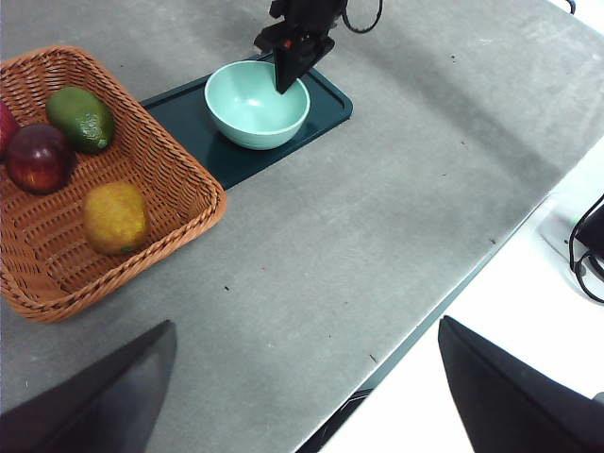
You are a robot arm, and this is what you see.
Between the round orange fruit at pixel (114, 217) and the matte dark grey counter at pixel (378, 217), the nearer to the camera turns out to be the round orange fruit.
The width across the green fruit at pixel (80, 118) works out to 0.050 m.
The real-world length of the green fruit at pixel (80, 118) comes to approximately 0.073 m.
